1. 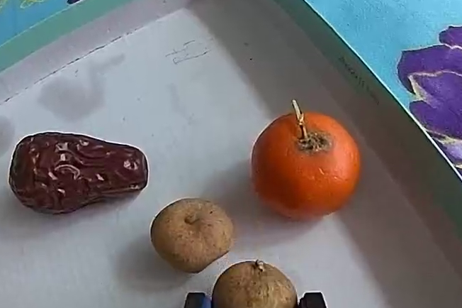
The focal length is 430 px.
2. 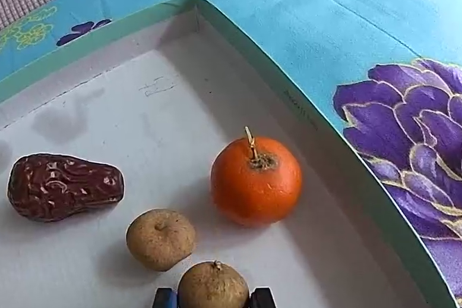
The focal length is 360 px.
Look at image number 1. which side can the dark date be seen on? Left
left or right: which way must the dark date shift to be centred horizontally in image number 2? Right
